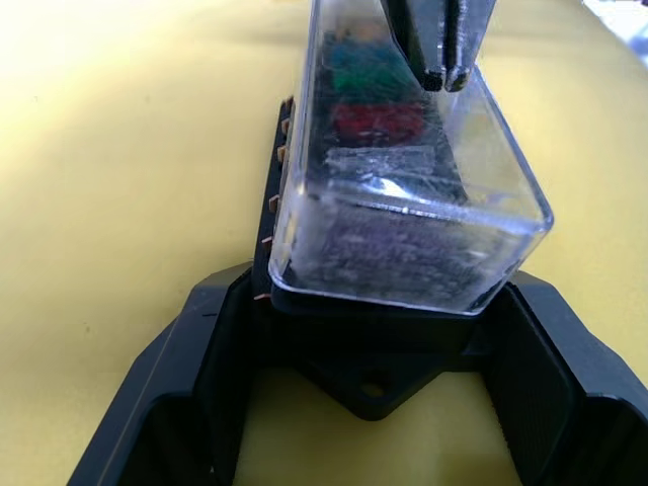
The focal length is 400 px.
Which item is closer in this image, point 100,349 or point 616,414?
point 616,414

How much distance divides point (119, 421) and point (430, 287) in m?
0.05

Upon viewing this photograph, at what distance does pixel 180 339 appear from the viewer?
0.209 feet

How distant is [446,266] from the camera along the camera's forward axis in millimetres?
63

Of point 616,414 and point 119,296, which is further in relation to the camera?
point 119,296

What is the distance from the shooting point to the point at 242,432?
79mm

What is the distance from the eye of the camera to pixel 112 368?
8.5cm

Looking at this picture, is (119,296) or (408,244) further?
(119,296)

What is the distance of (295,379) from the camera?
84 mm

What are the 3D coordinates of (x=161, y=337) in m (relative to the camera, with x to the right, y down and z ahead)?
(-0.027, 0.016, 0.066)

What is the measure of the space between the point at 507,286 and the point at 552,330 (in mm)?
13

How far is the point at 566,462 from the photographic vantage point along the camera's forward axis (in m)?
0.06

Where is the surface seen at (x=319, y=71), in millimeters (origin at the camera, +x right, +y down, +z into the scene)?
(-1, -33, 77)

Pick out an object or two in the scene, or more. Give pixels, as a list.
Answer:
- clear cover (405, 191)

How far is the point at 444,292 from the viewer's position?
2.60 inches

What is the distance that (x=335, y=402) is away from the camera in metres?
0.08
